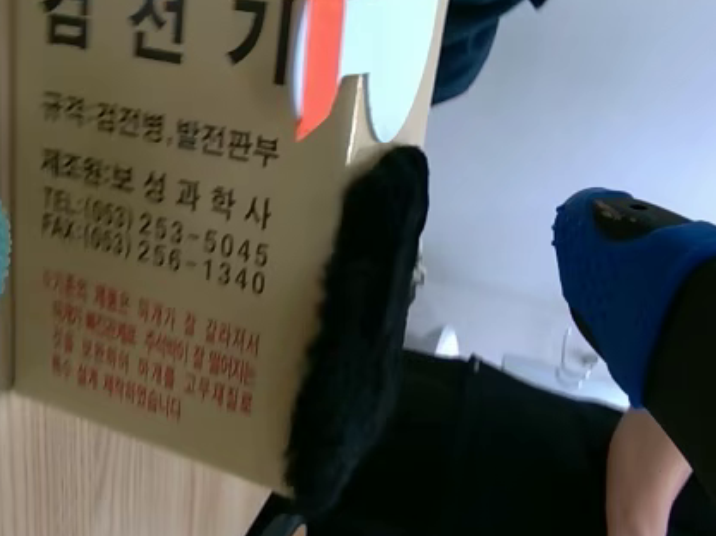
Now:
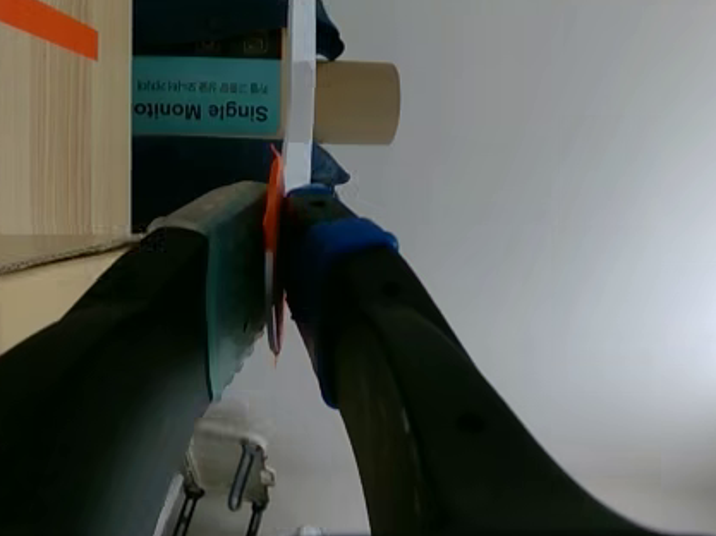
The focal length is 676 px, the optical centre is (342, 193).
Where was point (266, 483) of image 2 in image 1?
[416, 282]
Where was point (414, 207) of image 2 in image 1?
[630, 27]
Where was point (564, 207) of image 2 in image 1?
out of view
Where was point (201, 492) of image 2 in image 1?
hidden
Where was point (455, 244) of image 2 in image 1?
[665, 76]
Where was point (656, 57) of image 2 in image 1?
out of view
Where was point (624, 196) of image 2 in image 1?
out of view
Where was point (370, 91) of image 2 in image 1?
out of view
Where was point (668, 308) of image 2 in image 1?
out of view
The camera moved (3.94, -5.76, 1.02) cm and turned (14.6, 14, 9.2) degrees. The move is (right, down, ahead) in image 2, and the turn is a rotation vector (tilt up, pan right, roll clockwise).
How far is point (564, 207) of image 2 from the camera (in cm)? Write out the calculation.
Same point in image 1: out of view, so can't triangulate
Depth ≈ 135.1 cm
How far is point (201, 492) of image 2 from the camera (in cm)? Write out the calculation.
Same point in image 1: hidden, so can't triangulate
Depth ≈ 254.6 cm
